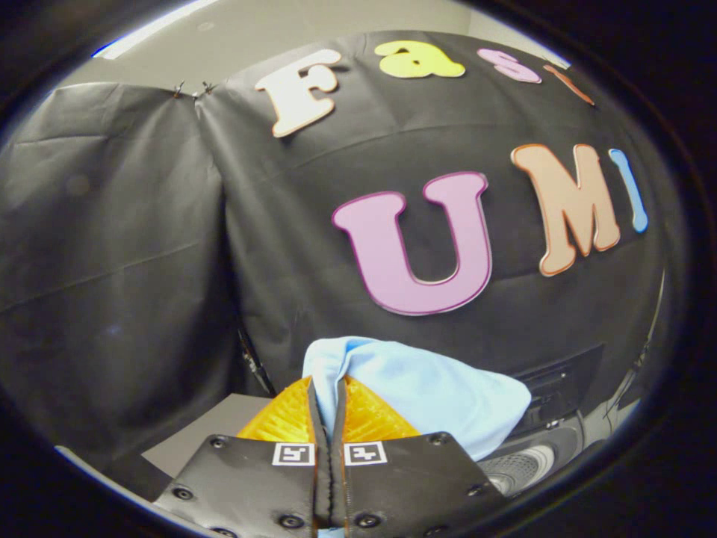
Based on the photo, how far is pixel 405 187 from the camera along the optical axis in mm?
463

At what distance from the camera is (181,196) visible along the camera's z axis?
1.499 ft

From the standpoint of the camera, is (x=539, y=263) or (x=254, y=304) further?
(x=254, y=304)

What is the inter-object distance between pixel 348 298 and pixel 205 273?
0.33 metres

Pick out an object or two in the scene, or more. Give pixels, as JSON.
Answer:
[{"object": "washing machine", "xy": [525, 463]}, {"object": "blue cloth", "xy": [424, 392]}]

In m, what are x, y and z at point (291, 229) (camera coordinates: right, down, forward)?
(-0.152, -0.107, 0.541)

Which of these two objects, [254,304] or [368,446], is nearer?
[368,446]

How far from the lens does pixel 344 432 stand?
7.6 centimetres

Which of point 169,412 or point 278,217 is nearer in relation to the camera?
point 169,412

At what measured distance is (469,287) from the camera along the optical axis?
45.7 cm

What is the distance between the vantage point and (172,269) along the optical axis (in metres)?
0.41

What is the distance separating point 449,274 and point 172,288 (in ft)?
1.86

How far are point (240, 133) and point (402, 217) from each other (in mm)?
536

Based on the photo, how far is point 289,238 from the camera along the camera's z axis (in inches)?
21.45

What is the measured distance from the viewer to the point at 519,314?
435 mm

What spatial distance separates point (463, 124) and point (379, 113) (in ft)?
0.62

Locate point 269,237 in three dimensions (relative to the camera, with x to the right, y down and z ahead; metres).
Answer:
(-0.209, -0.087, 0.552)

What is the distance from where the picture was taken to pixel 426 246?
0.47 m
